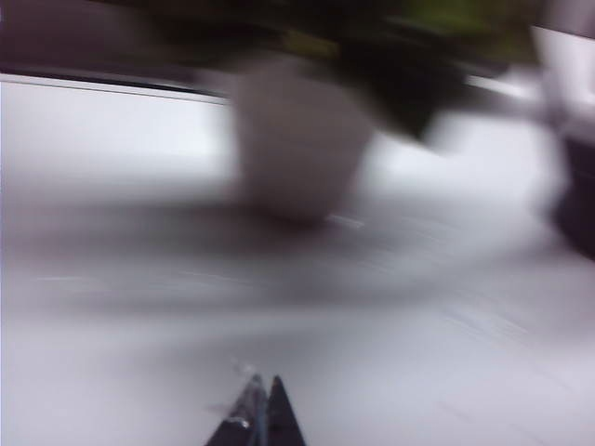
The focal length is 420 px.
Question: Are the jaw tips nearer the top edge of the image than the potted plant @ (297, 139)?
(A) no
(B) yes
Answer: (A)

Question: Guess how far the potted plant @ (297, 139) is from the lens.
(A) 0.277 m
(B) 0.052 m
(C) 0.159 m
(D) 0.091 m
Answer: (A)

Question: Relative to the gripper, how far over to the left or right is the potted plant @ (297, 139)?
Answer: Right 0.002 m

